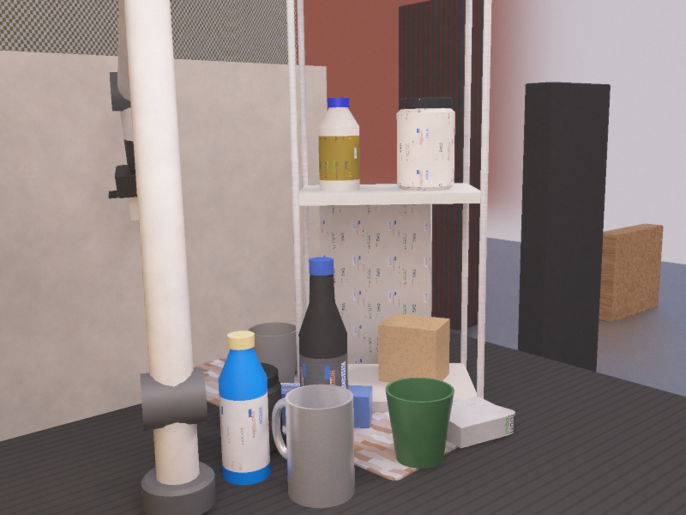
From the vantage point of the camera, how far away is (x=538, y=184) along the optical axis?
258.5 cm

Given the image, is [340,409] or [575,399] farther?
[575,399]

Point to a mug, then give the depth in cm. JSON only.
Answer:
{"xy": [317, 444], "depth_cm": 73.7}

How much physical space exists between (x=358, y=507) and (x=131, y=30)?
53.0 centimetres

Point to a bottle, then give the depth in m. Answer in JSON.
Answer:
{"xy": [339, 148], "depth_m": 0.976}

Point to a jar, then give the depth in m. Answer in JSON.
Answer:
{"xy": [425, 143], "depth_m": 0.957}

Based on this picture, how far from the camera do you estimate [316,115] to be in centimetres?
158.3

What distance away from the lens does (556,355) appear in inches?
107.35

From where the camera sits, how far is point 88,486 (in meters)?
0.80

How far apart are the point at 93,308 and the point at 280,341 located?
499mm

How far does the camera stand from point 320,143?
3.250 ft

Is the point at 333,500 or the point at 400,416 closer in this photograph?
the point at 333,500

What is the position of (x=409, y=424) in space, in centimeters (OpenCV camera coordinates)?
(7.5, 18.9, 81.2)

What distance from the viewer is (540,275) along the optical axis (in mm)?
2626

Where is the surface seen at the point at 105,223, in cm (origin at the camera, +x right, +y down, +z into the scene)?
(-43.4, -6.2, 130.9)

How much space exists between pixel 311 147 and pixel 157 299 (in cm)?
92.9

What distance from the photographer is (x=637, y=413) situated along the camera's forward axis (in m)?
0.98

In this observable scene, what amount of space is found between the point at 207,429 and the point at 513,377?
48.1 cm

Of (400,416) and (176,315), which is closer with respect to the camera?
(176,315)

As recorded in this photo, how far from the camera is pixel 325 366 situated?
0.86 meters
